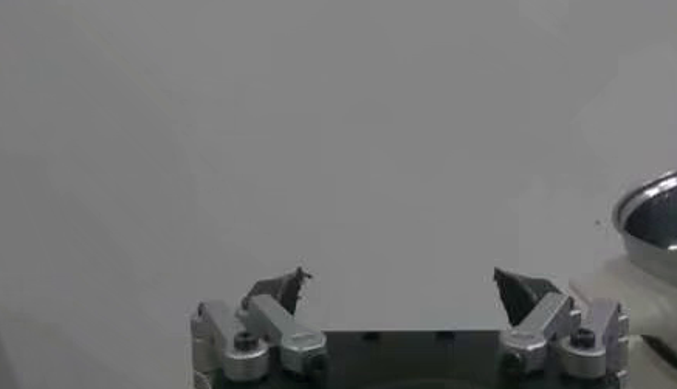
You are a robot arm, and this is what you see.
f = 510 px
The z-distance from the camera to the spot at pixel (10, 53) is 594 millimetres.
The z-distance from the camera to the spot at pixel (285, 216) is 628 millimetres.
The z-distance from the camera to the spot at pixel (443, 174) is 618 millimetres.
